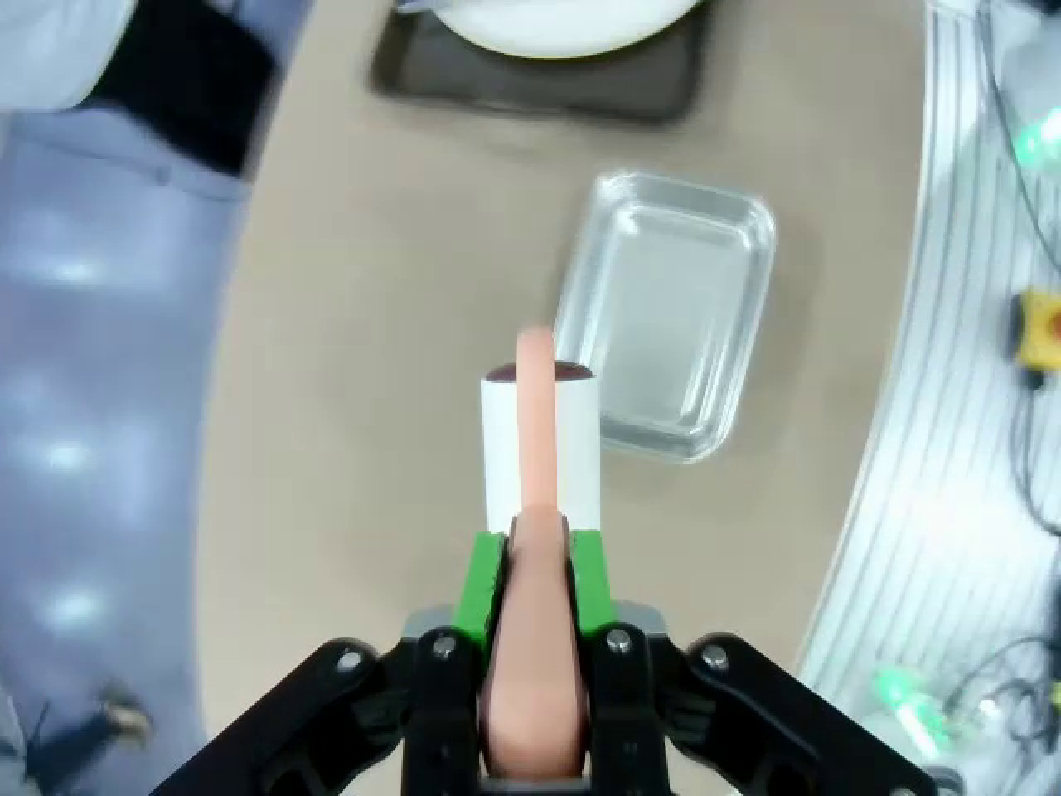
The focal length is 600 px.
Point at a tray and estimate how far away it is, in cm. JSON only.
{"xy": [668, 277], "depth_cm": 43.9}
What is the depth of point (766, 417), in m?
0.431
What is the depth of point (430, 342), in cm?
49.1
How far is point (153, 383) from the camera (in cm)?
164.8
